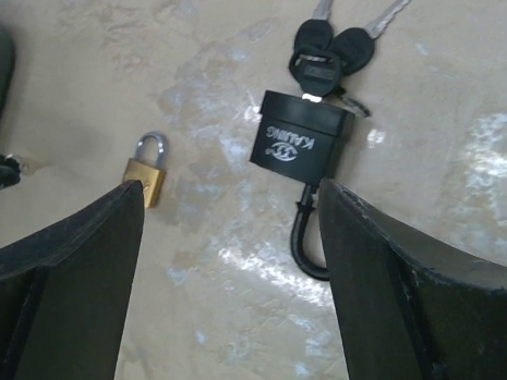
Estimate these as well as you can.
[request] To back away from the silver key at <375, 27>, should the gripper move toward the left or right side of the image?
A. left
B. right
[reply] A
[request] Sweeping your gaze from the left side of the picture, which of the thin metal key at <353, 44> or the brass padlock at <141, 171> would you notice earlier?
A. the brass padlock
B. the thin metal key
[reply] A
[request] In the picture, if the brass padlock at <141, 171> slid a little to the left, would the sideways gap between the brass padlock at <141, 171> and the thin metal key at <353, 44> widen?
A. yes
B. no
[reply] A
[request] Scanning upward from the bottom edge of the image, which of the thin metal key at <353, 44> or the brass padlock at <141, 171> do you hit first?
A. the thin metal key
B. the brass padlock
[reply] B
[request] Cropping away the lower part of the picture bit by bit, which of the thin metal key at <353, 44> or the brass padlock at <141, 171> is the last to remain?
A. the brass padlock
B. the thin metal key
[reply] B
